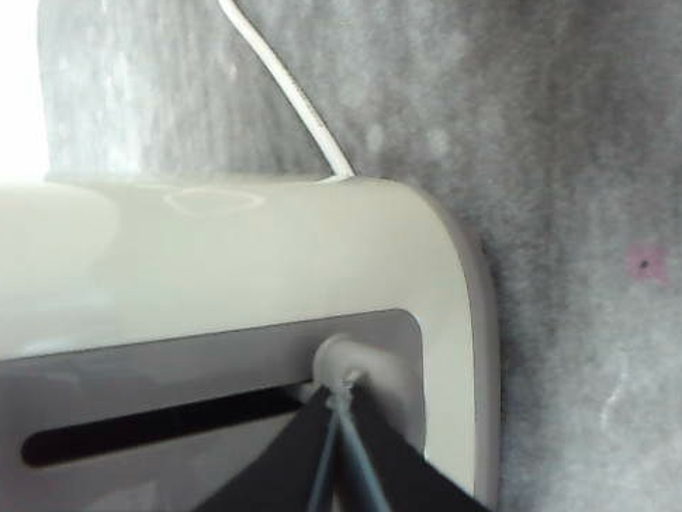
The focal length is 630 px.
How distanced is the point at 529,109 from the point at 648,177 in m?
0.045

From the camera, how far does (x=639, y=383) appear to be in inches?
6.65

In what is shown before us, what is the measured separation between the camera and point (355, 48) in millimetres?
271

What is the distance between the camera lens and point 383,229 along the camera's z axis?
17.9 cm

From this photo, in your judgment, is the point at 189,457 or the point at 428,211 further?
the point at 428,211

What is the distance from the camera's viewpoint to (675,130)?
15.7cm

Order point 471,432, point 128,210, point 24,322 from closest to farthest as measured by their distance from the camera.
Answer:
1. point 24,322
2. point 128,210
3. point 471,432

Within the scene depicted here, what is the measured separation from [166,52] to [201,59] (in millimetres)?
70

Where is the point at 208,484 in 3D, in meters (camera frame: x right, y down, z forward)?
(-0.030, 0.051, 0.141)

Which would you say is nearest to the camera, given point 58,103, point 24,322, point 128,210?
point 24,322

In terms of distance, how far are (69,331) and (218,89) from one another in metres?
0.299

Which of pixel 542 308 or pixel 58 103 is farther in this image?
pixel 58 103

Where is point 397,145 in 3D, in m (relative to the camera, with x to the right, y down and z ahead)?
(0.022, -0.044, 0.251)

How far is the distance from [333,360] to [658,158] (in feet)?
0.317

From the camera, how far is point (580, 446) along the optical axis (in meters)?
0.186

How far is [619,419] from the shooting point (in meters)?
0.175

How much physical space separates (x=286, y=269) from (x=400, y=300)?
33 mm

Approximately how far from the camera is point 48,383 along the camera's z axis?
0.122 m

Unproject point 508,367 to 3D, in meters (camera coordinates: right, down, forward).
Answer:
(0.055, 0.037, 0.208)

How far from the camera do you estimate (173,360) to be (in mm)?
134

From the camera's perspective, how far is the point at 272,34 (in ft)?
1.099

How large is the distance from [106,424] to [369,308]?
68 mm
